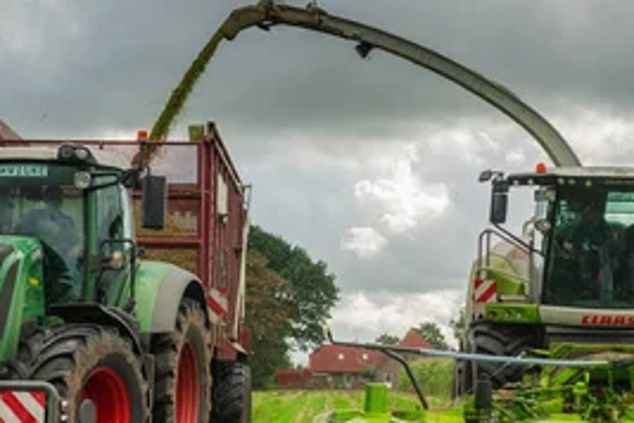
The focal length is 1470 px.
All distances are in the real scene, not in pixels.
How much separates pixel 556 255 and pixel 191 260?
13.7 ft

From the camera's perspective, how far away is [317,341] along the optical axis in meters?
77.7

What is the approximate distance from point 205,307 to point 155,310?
156 cm

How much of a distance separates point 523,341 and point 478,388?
3.04 metres

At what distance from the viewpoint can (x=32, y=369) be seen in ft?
30.2

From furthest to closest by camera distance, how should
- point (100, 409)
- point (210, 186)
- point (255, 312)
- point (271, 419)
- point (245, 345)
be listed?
1. point (255, 312)
2. point (271, 419)
3. point (245, 345)
4. point (210, 186)
5. point (100, 409)

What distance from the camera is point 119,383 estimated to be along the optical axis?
9912 millimetres

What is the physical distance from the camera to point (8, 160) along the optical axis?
10.5 meters

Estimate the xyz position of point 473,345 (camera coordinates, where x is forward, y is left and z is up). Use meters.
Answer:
(15.43, -1.64, -1.41)

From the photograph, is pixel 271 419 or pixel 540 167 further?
pixel 271 419

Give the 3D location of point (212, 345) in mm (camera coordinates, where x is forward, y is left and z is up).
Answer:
(12557, 890, -1145)

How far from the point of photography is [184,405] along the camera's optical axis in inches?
457

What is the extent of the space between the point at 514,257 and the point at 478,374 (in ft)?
5.23

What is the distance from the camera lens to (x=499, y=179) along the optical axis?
1439 centimetres

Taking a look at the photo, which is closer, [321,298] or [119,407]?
[119,407]

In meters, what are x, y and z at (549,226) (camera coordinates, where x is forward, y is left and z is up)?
(15.08, -2.38, -0.16)

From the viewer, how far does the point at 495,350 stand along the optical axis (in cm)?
1509

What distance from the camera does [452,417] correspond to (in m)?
12.8

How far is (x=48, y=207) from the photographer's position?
410 inches

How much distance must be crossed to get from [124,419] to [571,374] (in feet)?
15.6

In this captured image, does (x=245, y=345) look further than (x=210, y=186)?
Yes

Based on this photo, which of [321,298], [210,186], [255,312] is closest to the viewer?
[210,186]

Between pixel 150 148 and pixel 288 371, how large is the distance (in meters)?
57.2
